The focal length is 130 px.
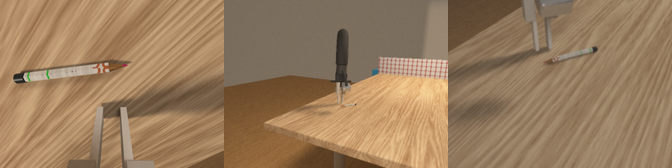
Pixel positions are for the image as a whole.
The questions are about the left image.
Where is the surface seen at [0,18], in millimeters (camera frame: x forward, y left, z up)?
(90, 76, 45)

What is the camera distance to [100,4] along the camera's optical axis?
0.09m

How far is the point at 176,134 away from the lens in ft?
0.49

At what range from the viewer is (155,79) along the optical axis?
0.374 ft

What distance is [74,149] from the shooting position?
0.16m

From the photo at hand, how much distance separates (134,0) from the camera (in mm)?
85

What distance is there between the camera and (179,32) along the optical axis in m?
0.10

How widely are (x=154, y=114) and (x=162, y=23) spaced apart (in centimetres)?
8.6

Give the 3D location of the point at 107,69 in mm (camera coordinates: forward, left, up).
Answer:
(101, 3, 11)

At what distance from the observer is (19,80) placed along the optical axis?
0.342 ft

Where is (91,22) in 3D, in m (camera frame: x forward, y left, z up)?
(0.091, 0.014, 0.043)

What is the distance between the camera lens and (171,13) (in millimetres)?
89

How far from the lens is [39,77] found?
104 mm
